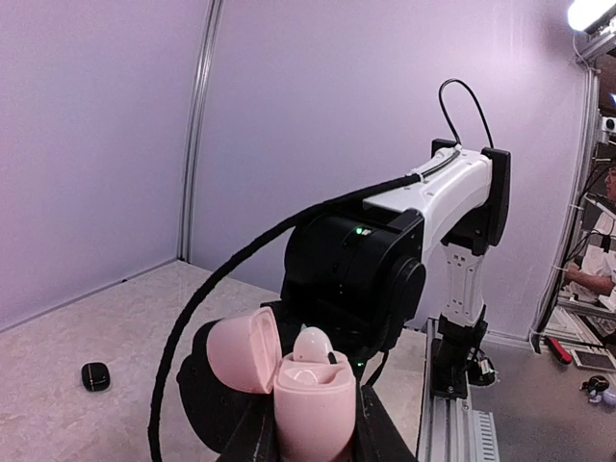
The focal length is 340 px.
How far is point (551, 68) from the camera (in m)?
0.592
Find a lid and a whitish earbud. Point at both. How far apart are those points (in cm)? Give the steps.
Lid: at (244, 351), depth ≈ 7.9 cm
Whitish earbud: at (313, 346), depth ≈ 9.4 cm
Offset in the image plane ≈ 1.7 cm
Depth offset = 9.4 - 7.9 = 1.5 cm
Straight-line distance = sqrt(offset in the image plane^2 + depth offset^2) = sqrt(1.7^2 + 1.5^2) = 2.3 cm
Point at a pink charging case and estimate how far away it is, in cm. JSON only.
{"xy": [313, 392], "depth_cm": 6.8}
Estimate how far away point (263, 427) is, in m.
0.071
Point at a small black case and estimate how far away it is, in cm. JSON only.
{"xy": [94, 372], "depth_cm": 40.3}
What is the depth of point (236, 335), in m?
0.081
